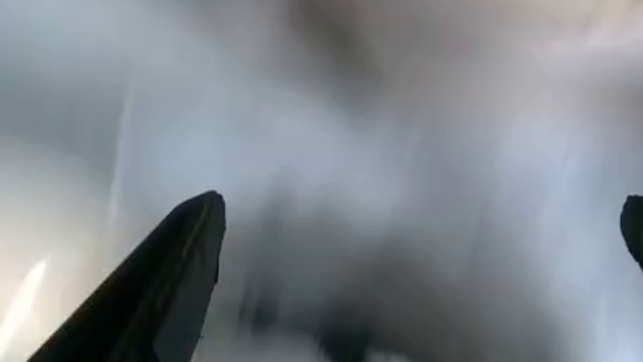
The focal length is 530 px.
**Question:** closer to camera: the point at (280, 316) or the point at (516, 187)?
**Answer:** point at (516, 187)

**Question:** Does the point at (466, 332) sit beyond the 14 inches mark from the camera? Return a boolean.
**Answer:** true

**Question:** Which of these two is further from the camera: the point at (291, 193), the point at (629, 97)?
**Answer:** point at (291, 193)

**Question:** Give an estimate of the distance between the point at (629, 97) and the point at (307, 160). (in inches) Digits only.
**Answer:** 16.1

**Question:** depth from camera for the point at (307, 160)
(in inches) Digits only.
**Answer:** 29.1

**Question:** Estimate how far from the lens the point at (468, 327) is. (in inches) Digits only.
**Answer:** 25.9

